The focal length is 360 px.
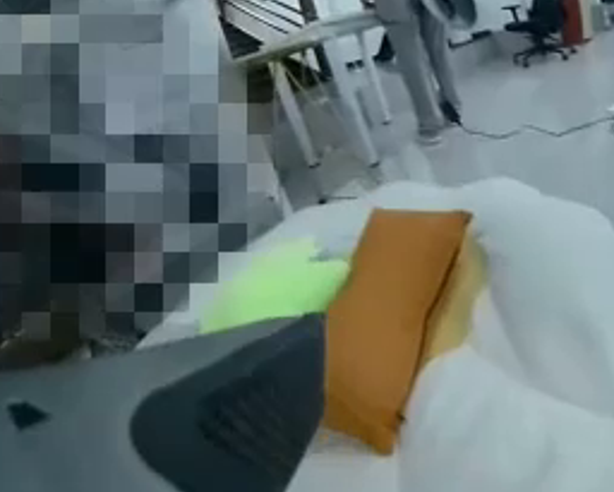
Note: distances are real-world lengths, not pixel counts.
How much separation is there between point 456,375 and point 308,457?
21.9 cm

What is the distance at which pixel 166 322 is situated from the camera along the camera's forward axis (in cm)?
83.9

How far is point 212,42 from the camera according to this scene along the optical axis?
53.25 inches

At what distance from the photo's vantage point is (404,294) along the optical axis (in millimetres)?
525

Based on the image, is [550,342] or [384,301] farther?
[384,301]

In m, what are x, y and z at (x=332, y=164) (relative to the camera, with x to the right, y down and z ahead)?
(0.133, -0.473, 2.163)

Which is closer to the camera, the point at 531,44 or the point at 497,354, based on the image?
the point at 497,354

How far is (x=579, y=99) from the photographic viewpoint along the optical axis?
4.876 feet

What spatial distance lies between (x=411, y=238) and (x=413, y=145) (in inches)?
58.73

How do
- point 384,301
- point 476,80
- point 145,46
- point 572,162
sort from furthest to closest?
1. point 476,80
2. point 145,46
3. point 572,162
4. point 384,301

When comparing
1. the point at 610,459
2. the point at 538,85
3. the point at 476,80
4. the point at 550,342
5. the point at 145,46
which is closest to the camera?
the point at 610,459

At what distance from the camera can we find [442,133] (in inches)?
73.51

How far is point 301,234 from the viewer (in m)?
0.90

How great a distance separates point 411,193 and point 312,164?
1472 mm

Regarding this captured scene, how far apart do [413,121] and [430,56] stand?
0.65 meters

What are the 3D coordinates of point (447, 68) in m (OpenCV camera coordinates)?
(0.721, -0.973, 1.730)

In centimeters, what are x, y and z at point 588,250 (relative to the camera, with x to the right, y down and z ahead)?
(41.1, 3.1, 44.0)

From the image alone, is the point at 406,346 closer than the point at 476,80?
Yes

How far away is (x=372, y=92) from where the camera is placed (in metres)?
2.57

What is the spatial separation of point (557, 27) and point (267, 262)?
11.550ft

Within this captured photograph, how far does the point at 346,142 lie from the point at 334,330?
7.043ft

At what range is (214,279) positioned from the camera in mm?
898

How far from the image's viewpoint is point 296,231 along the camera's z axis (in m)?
0.92
